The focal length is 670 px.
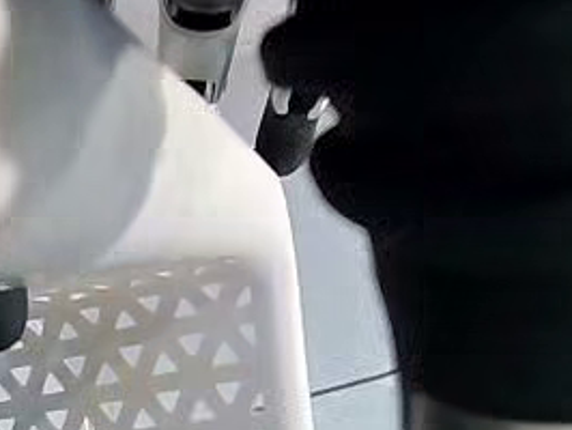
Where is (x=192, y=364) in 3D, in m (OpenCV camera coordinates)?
(-0.027, 0.043, 0.192)

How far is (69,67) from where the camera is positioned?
0.257 feet

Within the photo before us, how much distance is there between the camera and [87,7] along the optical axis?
0.083 m

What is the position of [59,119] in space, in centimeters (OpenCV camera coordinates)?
(-2.6, -1.1, 7.7)

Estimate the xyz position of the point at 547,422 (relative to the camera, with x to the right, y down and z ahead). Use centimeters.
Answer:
(2.3, 1.9, 6.3)

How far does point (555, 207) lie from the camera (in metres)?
0.055

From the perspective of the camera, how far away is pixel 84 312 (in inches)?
7.79

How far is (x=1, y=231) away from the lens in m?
0.075

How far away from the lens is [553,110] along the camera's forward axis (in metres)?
0.053

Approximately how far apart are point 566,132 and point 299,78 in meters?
0.021

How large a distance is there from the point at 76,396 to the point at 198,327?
1.81 inches

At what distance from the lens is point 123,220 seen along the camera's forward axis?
4.22 inches

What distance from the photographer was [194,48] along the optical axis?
0.137 meters

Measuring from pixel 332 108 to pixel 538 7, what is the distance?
0.059 ft

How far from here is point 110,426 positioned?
0.194 meters
